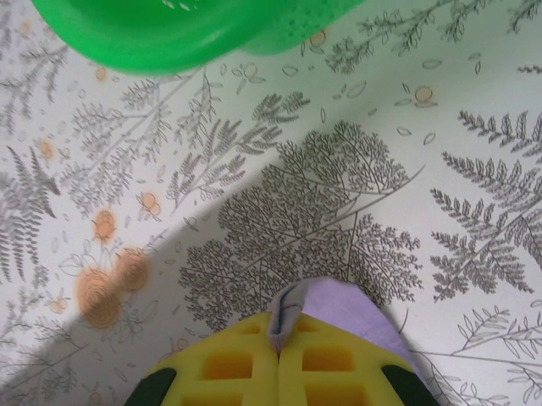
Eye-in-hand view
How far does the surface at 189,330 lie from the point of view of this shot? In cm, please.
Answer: It's 21.4 centimetres away.
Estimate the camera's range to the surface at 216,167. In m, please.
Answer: Estimated at 0.201 metres.
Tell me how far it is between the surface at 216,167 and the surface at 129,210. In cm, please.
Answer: That's roughly 7.4 centimetres.
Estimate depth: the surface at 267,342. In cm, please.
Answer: It's roughly 7.5 centimetres from the lens.
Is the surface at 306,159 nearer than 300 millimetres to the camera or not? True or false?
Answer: true
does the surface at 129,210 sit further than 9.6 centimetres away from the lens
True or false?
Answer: true
